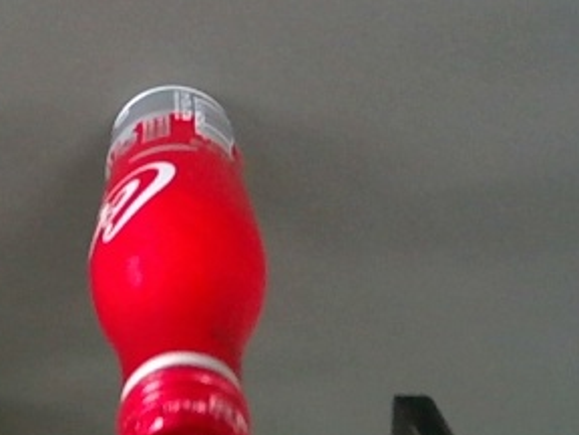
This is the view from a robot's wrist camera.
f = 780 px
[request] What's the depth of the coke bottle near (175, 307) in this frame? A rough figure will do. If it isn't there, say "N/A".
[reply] Close to 19 cm.
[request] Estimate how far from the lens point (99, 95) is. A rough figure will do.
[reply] Approximately 31 cm.
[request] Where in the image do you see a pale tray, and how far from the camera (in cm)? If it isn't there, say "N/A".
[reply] N/A
